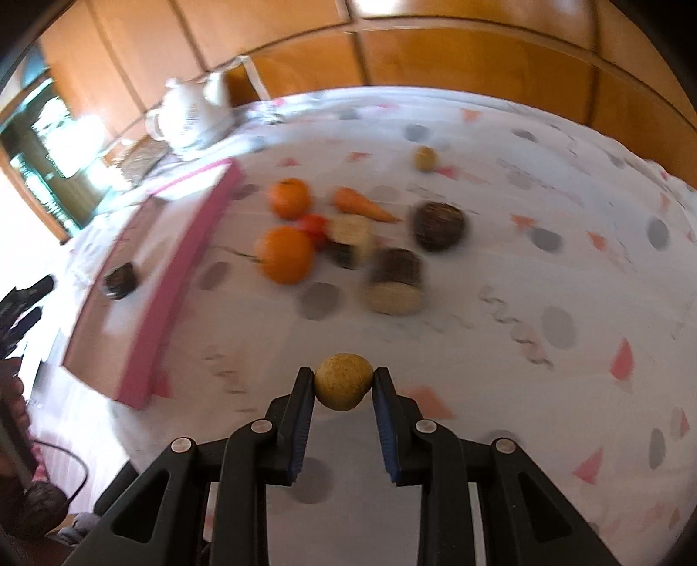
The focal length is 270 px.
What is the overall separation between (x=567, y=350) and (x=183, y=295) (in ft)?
1.014

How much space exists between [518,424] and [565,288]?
109 mm

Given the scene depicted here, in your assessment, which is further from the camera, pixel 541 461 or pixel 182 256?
pixel 182 256

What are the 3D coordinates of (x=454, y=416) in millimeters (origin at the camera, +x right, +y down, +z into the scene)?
(60, 62, 128)

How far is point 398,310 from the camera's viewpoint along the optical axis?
0.536ft

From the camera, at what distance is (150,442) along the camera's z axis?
151mm

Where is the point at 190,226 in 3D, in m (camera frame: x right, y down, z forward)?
(-0.147, -0.074, 0.221)

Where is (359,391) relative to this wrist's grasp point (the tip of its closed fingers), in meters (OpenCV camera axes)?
(0.006, 0.001, -0.021)

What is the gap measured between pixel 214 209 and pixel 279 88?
376mm

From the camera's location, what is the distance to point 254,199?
0.270 metres

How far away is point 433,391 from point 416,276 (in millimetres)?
66

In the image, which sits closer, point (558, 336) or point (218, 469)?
point (218, 469)

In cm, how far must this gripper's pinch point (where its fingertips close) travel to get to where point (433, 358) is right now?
5.6

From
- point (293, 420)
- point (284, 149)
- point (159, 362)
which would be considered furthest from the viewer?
point (284, 149)

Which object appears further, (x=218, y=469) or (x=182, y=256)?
(x=182, y=256)

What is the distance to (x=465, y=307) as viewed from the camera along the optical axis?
0.162 metres

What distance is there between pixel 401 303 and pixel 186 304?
185mm

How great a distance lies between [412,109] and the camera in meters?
0.269

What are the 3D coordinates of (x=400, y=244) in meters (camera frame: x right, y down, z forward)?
(0.044, -0.045, 0.198)

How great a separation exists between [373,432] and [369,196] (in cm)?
20.0

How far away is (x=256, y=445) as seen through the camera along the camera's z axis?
6.8 centimetres

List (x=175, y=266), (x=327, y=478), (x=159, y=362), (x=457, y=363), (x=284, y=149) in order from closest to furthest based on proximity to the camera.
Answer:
(x=327, y=478), (x=457, y=363), (x=159, y=362), (x=175, y=266), (x=284, y=149)

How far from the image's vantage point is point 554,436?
0.342 ft

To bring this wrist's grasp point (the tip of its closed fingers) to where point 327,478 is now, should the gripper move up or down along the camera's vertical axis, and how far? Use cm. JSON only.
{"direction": "down", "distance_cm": 5.9}

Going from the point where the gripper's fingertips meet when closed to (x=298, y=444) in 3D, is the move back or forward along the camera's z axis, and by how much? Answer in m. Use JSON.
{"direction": "back", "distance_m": 0.052}

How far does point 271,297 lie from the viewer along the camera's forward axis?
7.71 inches

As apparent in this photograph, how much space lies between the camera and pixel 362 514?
10.9cm
